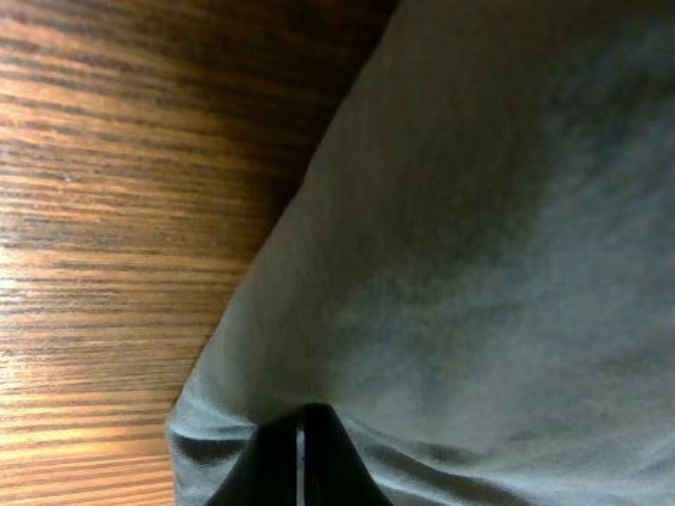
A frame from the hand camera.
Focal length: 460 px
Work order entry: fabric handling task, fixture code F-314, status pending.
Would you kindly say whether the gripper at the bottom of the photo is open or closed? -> The gripper looks closed or very nearly closed, with only a thin gap between its dark fingers.
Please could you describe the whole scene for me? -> A grey piece of fabric covers most of the right side of the view, lying on a brown surface with a streaky wood grain. The dark fingers of a gripper reach in from the bottom edge, over the fabric. The lighting is uneven, with a dark shadow near the top and brighter wood at the lower left.
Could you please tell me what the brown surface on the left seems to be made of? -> Wood, or a wood-look material
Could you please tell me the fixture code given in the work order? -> F-314
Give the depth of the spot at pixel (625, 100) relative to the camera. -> 6.7 centimetres
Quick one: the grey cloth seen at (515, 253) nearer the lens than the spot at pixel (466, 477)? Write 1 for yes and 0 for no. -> 1
